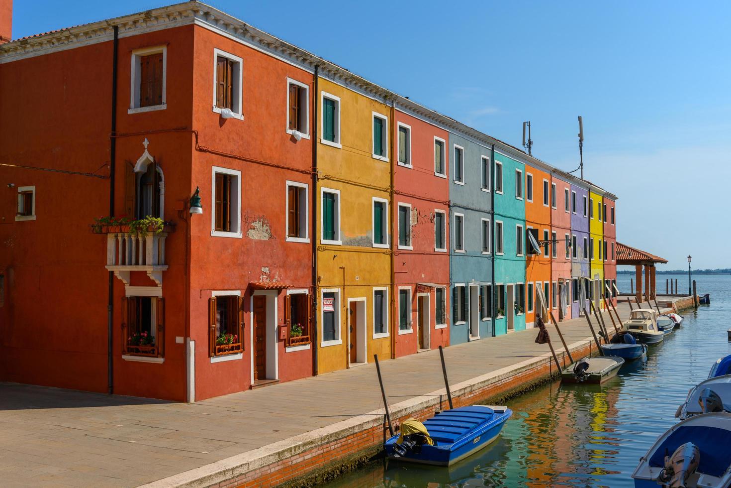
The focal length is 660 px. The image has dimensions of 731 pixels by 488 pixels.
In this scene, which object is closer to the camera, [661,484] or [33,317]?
[661,484]

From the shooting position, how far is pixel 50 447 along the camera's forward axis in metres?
10.8

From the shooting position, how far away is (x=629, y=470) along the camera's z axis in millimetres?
13250

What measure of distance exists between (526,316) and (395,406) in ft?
70.9

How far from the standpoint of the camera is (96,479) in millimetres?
9148

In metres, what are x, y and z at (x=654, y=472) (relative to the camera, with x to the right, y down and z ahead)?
(4.63, 3.65, 10.62)

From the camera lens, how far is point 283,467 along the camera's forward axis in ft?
34.6

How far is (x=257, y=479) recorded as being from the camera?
9.98 metres

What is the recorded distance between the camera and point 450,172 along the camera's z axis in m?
27.1

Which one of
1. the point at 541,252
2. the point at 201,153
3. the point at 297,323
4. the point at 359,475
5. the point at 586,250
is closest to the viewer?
the point at 359,475

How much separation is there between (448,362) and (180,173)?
35.6 ft

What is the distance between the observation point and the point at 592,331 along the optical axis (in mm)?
27578

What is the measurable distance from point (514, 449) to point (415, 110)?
13.6 m

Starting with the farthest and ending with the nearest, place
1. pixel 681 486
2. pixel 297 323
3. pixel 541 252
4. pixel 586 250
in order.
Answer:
1. pixel 586 250
2. pixel 541 252
3. pixel 297 323
4. pixel 681 486

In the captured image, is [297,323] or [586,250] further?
[586,250]

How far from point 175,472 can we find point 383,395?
16.1 feet

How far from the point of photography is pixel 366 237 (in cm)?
2117

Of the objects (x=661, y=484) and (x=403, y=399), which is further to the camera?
(x=403, y=399)

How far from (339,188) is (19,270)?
8954mm

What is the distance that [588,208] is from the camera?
47156 mm

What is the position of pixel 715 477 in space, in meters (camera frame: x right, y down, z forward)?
(5.23, 3.48, 9.91)

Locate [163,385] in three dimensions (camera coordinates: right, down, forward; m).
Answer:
(-4.48, 3.14, 14.72)

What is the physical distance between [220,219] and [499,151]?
19.4 metres
